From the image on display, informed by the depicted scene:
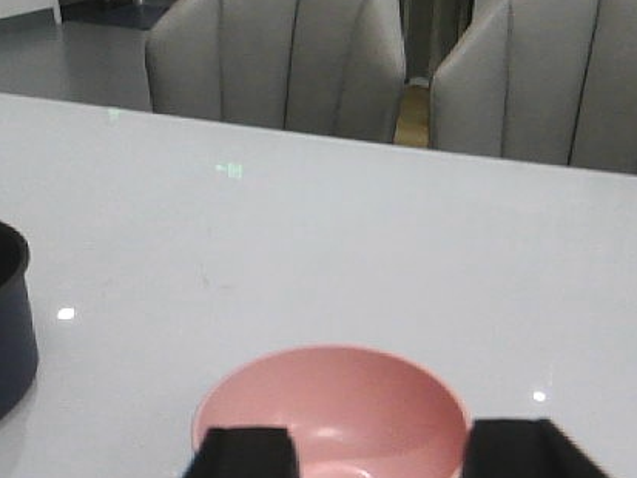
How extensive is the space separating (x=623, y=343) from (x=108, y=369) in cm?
36.0

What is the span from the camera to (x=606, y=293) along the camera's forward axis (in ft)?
1.987

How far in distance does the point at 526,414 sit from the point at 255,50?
1.124 metres

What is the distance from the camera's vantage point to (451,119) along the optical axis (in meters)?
1.247

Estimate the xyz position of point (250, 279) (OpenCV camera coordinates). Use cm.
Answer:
(-5.4, 3.3, 61.4)

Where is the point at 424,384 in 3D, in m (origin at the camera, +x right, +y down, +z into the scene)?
(0.057, 0.078, 0.399)

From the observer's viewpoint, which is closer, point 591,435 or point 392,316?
point 591,435

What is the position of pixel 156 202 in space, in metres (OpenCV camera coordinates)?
(-0.157, -0.035, 0.751)

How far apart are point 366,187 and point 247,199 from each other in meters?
0.127

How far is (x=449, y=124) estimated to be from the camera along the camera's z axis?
124.9cm

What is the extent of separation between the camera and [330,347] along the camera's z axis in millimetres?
420

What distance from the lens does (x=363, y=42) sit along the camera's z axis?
134.4 cm

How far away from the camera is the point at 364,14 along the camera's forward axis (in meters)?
1.355

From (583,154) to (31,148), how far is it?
0.875m

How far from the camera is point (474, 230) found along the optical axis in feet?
2.331

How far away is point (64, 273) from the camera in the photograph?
613 millimetres

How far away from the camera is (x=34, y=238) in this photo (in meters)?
0.671

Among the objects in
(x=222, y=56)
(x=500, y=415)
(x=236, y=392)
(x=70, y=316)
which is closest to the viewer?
(x=236, y=392)

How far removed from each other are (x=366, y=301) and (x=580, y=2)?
902mm

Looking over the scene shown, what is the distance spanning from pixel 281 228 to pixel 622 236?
1.052ft

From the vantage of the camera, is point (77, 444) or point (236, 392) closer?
point (236, 392)

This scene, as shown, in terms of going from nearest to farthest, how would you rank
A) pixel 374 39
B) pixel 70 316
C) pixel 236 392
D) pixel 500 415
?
pixel 236 392 → pixel 500 415 → pixel 70 316 → pixel 374 39

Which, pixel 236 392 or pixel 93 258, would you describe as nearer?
pixel 236 392
